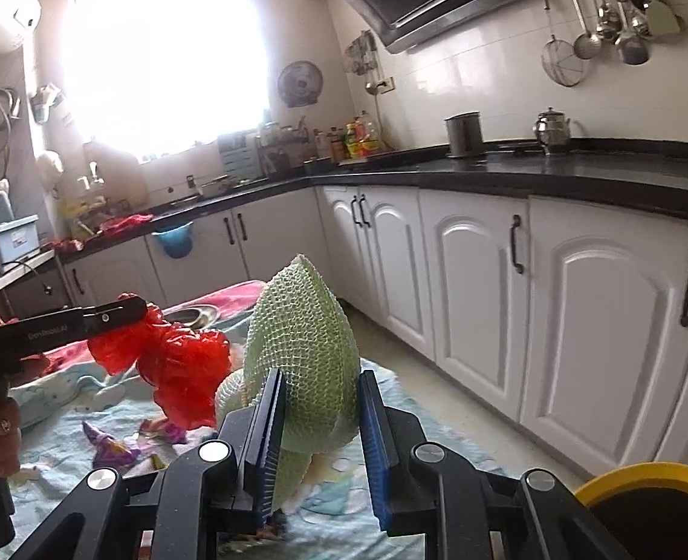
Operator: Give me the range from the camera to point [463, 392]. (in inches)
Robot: Somewhere near 46.8 inches.
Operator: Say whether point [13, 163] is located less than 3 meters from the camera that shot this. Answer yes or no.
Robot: Yes
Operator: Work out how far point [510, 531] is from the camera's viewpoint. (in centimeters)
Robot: Around 6.2 centimeters.
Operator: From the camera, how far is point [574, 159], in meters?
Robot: Roughly 0.759 meters.
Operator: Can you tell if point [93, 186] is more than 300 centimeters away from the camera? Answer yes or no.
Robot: No
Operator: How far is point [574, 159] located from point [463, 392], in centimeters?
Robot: About 82.0 centimeters.
